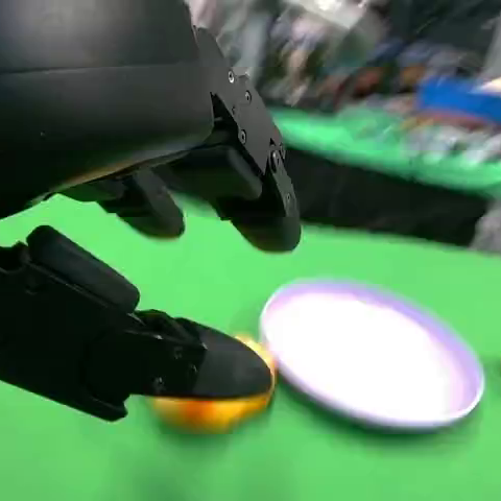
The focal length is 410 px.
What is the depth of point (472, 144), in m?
1.018
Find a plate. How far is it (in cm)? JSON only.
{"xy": [374, 354], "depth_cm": 39.2}
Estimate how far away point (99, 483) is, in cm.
24.7
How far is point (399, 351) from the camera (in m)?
0.401
